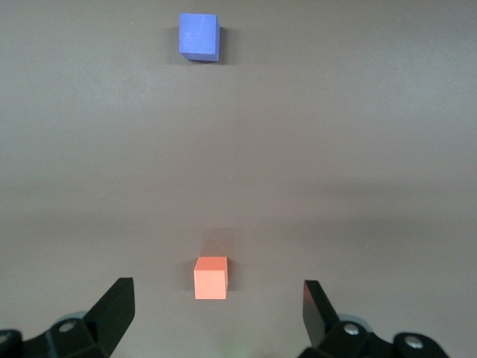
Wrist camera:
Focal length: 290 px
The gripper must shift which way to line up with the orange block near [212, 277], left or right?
Left.
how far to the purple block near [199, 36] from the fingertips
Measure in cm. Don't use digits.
Forty-three centimetres.
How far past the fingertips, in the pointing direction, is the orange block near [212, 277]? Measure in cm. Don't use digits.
Thirty-eight centimetres.
